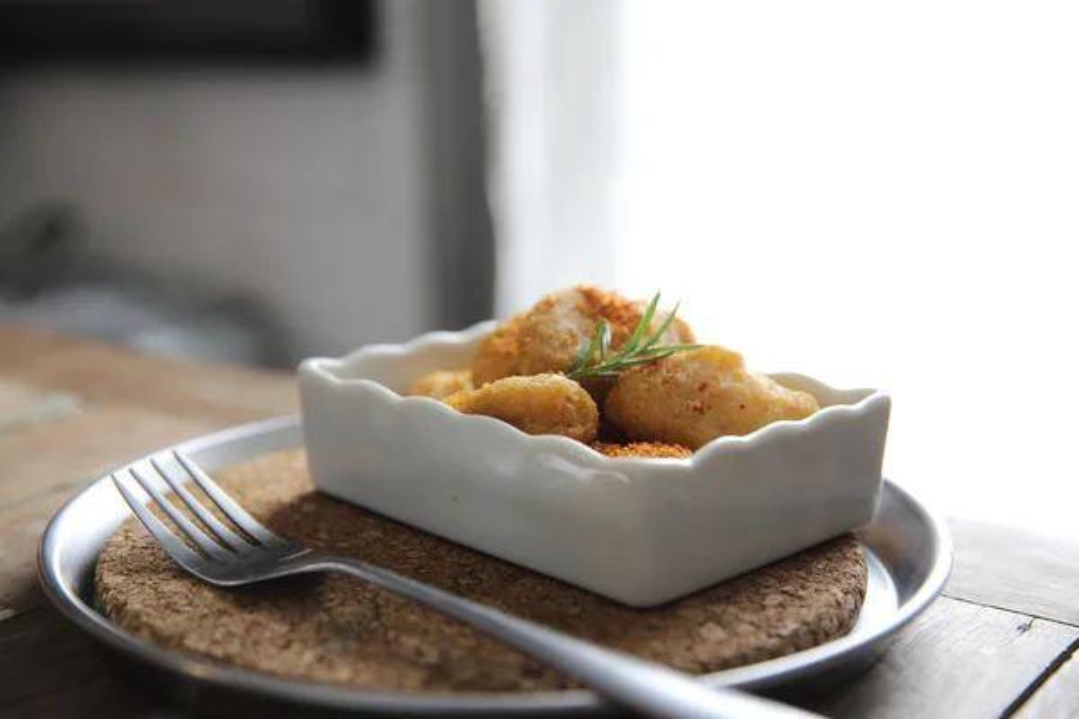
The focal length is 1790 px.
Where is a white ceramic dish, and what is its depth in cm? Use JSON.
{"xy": [579, 484], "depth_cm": 41.6}
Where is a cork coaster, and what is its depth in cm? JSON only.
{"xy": [432, 639], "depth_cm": 39.8}
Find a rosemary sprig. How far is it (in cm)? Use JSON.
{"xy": [628, 351], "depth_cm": 46.4}
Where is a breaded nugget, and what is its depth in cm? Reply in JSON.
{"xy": [700, 399], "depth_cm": 45.1}
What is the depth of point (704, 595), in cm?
42.2
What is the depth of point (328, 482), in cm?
49.2
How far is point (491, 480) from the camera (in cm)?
43.9
